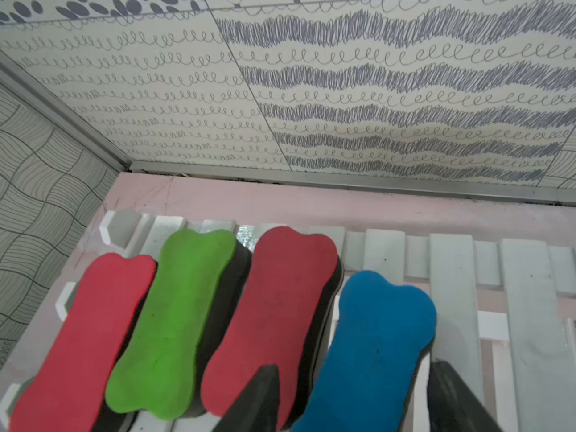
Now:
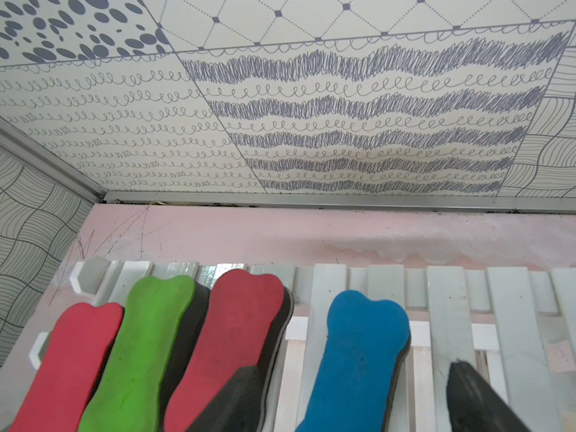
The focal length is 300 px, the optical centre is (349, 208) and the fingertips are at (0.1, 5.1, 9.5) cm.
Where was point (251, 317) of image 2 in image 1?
[300, 280]
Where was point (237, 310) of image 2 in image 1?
[284, 271]
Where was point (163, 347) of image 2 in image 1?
[201, 305]
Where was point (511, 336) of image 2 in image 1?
out of view
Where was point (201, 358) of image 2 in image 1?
[242, 321]
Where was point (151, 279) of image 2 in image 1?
[187, 231]
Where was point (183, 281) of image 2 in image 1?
[223, 236]
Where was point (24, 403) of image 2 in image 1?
[49, 355]
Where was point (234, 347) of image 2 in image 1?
[281, 311]
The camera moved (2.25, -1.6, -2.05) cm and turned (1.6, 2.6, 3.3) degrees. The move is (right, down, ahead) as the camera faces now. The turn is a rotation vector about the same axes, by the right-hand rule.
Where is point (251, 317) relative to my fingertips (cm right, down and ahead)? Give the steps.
In image 1: (300, 280)
Lens distortion: small
Without the rotation = (300, 280) rotated by (-1.6, -2.6, -3.3) degrees = (290, 293)
Shift in x = 290 − 251 = 39 px
Pixels from centre = 290 − 349 = -59 px
Depth = (focal length × move right − pixels from centre × move ahead) ÷ shift = (300 × 2.25 − (-59) × (-2.05)) ÷ 39 = (675 − 120.95) ÷ 39 = 554.05 ÷ 39 = 14.2 cm
Right of the camera ≈ -4.7 cm
Down from the camera ≈ 4.8 cm
From the fingertips = (right, down, depth) − fingertips = (-4.7, 4.8, 14.2) − (0.1, 5.1, 9.5) = (-4.8, -0.3, 4.7) cm
Between the fingers? no
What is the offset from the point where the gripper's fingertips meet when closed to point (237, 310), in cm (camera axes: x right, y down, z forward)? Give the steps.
In image 1: (284, 271)
Lens distortion: small
Without the rotation = (284, 271) rotated by (-1.6, -2.6, -3.3) degrees = (273, 285)
Shift in x = 273 − 237 = 36 px
Pixels from centre = 273 − 349 = -76 px
Depth = (focal length × move right − pixels from centre × move ahead) ÷ shift = (300 × 2.25 − (-76) × (-2.05)) ÷ 36 = (675 − 155.8) ÷ 36 = 519.2 ÷ 36 = 14.4 cm
Right of the camera ≈ -5.4 cm
Down from the camera ≈ 4.6 cm
From the fingertips = (right, down, depth) − fingertips = (-5.4, 4.6, 14.4) − (0.1, 5.1, 9.5) = (-5.5, -0.5, 4.9) cm
Between the fingers? no
